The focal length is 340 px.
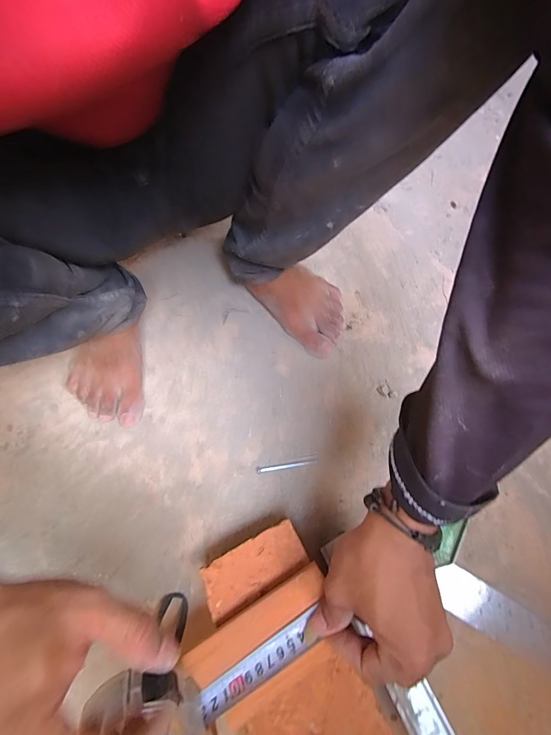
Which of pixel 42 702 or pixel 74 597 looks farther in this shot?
pixel 74 597

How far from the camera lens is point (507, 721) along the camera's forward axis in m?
0.294

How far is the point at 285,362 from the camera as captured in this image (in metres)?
0.451

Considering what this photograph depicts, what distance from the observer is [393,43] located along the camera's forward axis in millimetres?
145

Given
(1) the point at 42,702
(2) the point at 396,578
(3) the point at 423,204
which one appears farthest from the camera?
(3) the point at 423,204

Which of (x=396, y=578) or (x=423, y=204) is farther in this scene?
(x=423, y=204)

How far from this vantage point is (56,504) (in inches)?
15.23

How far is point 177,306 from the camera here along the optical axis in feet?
1.612

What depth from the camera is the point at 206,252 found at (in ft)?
1.755

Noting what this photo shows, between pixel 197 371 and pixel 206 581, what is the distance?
0.793 ft

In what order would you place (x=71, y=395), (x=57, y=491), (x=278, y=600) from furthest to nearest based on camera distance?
1. (x=71, y=395)
2. (x=57, y=491)
3. (x=278, y=600)

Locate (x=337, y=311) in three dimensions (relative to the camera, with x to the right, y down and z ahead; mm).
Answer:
(85, -77, 463)

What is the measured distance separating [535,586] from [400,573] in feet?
0.733

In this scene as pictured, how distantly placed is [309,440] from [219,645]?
0.210 m

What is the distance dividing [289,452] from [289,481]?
0.033 meters

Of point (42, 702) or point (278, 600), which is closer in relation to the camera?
point (42, 702)

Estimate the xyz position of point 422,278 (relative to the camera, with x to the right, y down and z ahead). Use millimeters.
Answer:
(213, -130, 489)

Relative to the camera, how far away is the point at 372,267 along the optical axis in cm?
50.3

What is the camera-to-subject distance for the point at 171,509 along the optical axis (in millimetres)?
381

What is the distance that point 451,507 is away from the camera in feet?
0.655

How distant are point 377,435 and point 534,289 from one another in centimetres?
27.7

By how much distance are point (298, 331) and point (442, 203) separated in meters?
0.352

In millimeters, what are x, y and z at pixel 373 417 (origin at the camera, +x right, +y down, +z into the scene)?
(120, 62, 414)
